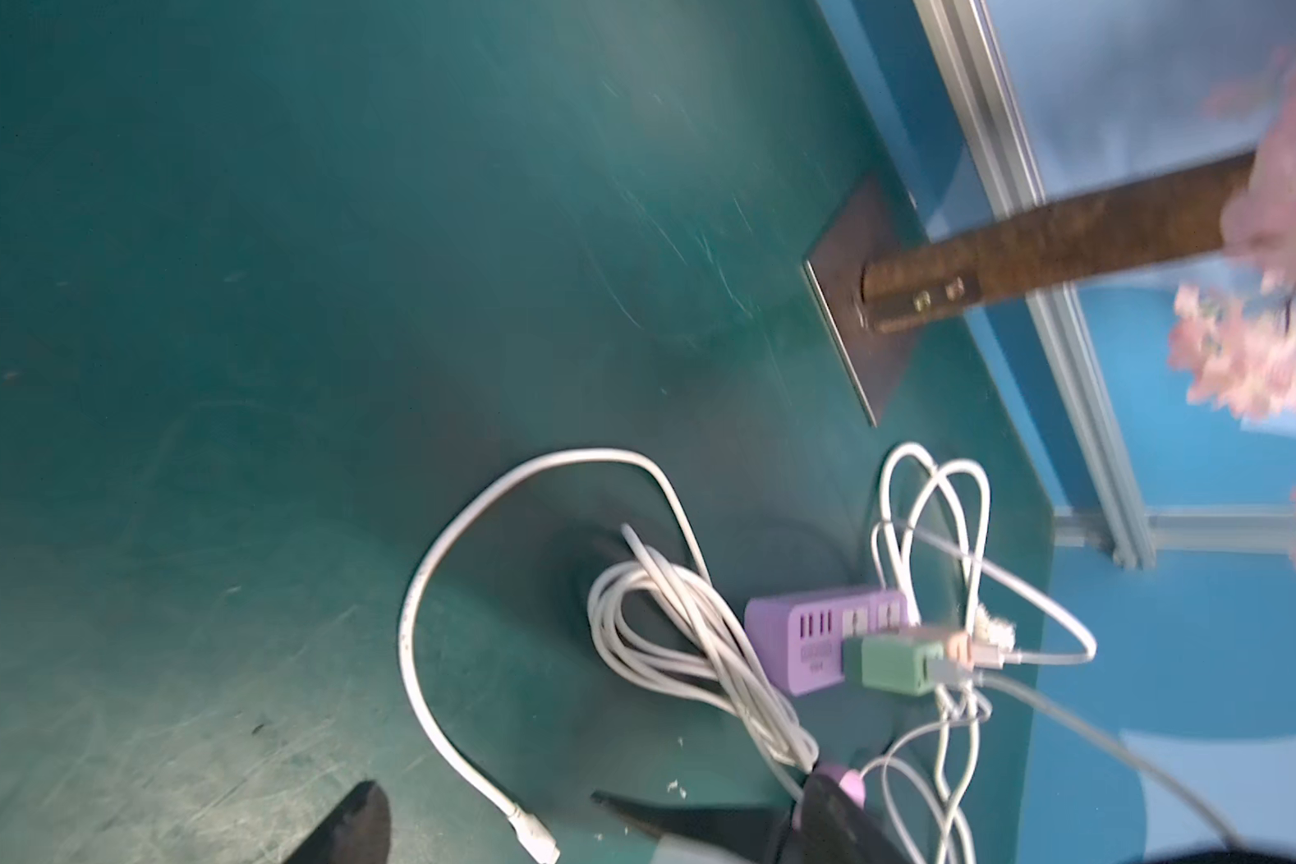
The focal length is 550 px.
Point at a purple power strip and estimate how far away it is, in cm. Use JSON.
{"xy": [799, 625], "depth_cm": 32.0}
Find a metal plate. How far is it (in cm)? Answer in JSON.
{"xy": [860, 238], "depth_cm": 42.8}
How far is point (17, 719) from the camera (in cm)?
14.7
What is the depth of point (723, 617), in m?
0.285
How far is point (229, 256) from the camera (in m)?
0.178
